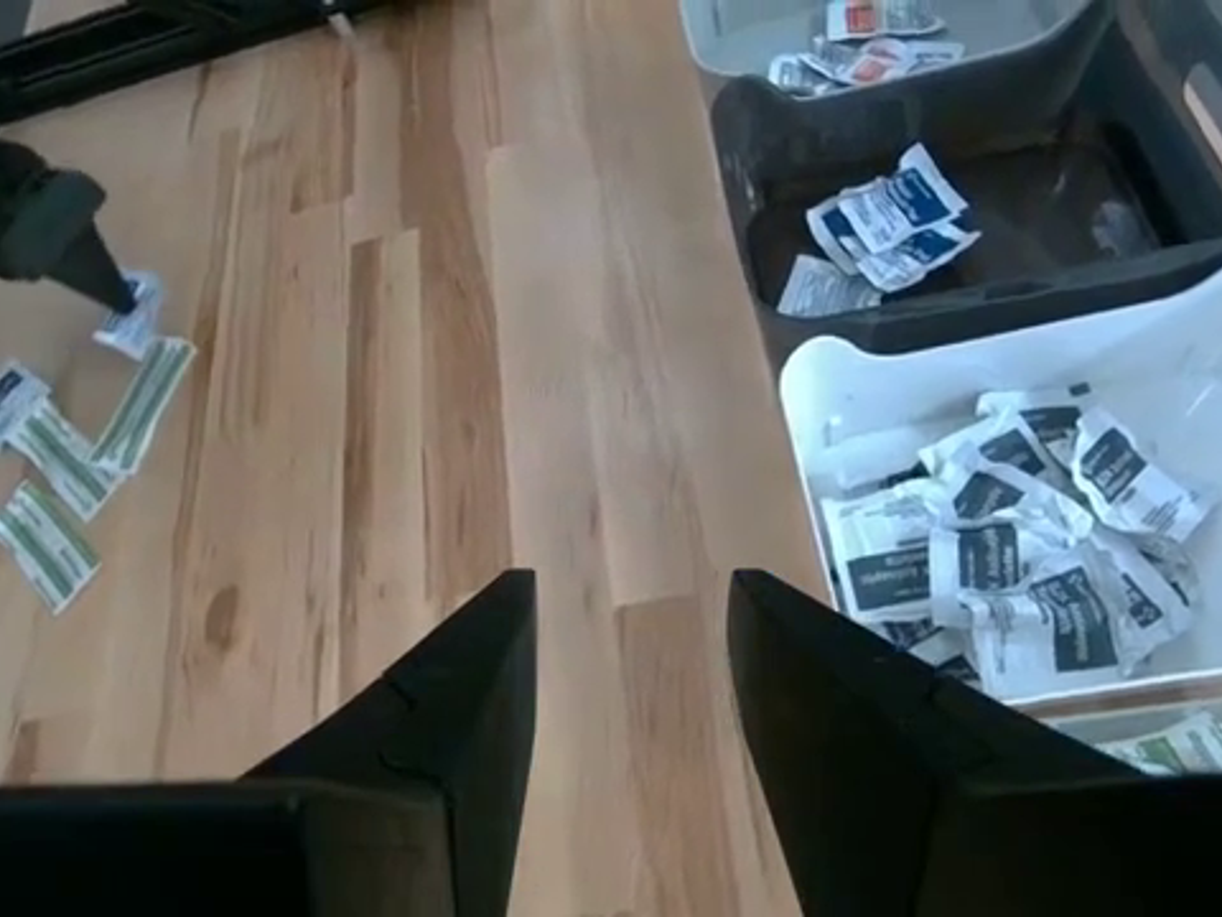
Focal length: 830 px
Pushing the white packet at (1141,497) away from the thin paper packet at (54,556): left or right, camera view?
right
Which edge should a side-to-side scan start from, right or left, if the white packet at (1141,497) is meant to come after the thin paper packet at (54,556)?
left
